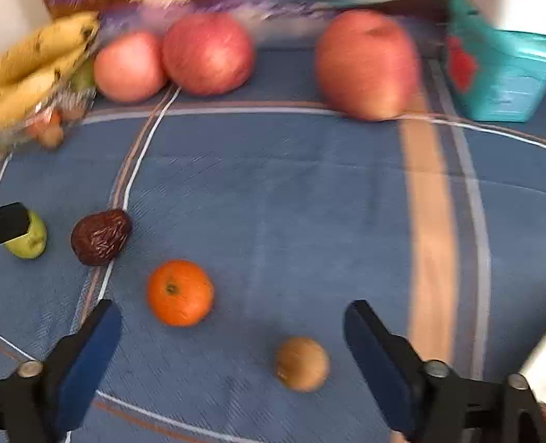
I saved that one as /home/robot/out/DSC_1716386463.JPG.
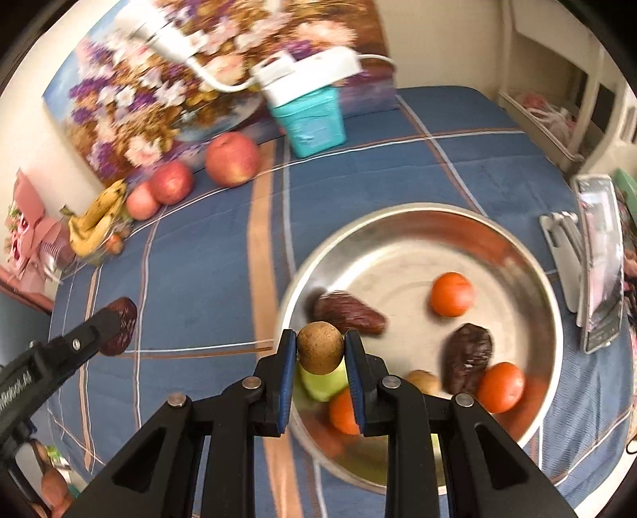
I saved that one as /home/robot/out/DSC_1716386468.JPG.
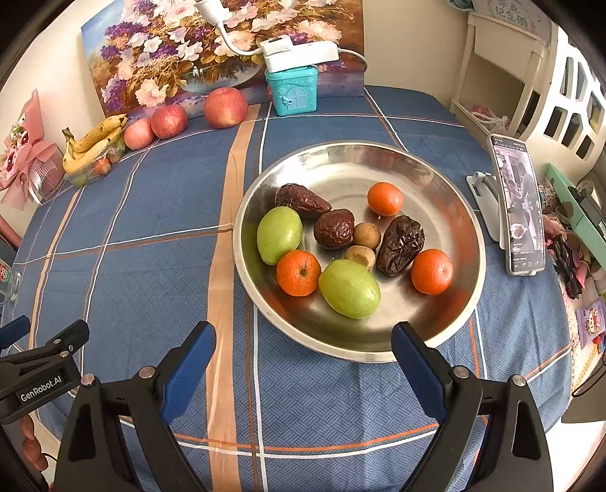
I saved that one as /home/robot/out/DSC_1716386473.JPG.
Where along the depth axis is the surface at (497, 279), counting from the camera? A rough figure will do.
~7 inches

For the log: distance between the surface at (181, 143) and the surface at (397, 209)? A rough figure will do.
~14 inches

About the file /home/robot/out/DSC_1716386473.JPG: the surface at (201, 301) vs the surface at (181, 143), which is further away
the surface at (181, 143)

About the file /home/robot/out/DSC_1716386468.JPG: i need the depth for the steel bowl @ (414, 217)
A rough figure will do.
~8 inches

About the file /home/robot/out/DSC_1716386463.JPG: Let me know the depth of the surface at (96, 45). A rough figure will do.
~10 inches

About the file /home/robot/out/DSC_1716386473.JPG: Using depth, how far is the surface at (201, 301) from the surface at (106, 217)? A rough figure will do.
~10 inches

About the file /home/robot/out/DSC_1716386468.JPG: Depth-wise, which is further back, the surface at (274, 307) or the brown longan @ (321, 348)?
the surface at (274, 307)

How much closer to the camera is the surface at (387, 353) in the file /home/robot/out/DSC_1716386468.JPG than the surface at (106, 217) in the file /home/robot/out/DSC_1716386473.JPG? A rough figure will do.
3 inches

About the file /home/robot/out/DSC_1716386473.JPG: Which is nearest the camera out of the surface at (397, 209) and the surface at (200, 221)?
the surface at (397, 209)

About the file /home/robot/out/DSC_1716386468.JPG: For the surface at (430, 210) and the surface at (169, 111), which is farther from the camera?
the surface at (169, 111)

